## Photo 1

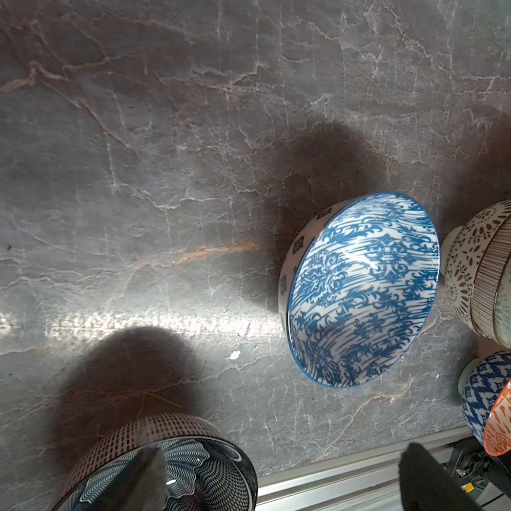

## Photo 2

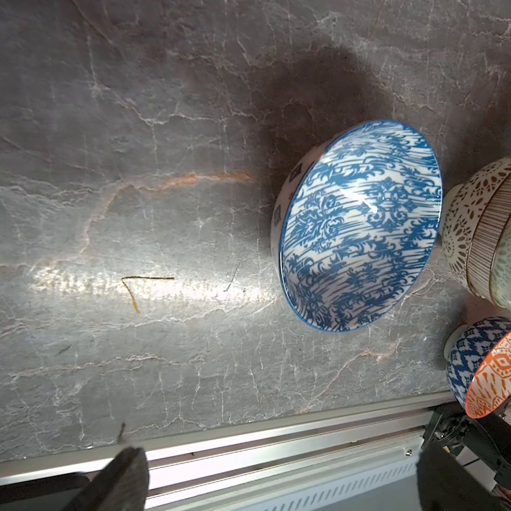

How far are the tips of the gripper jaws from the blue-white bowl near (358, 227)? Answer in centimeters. 17.6 centimeters
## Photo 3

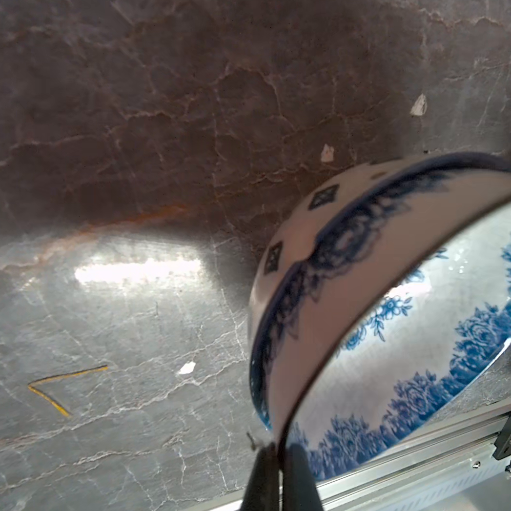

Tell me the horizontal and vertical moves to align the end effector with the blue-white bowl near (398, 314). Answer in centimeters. right by 5.5 centimeters / up by 0.3 centimeters
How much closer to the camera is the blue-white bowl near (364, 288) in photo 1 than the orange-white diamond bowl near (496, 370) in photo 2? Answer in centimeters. 15.9 centimeters
